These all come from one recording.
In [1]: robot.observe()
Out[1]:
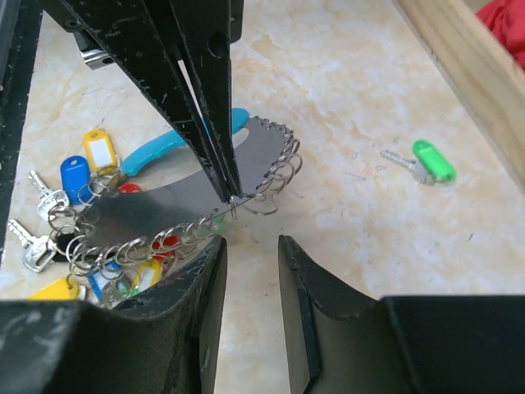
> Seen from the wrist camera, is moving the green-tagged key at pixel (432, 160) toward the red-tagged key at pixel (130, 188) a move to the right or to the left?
Left
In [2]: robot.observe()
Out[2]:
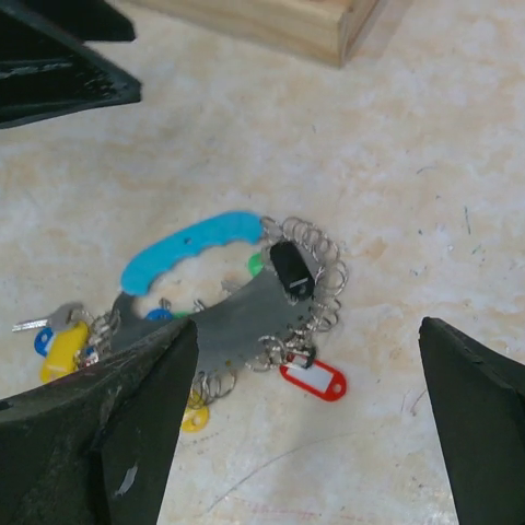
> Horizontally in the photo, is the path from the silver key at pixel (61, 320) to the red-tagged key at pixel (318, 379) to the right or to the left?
Right
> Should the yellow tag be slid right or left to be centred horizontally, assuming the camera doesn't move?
Right
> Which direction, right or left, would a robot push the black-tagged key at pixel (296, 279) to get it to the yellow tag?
Left
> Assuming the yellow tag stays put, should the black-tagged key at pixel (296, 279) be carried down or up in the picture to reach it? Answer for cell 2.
Down
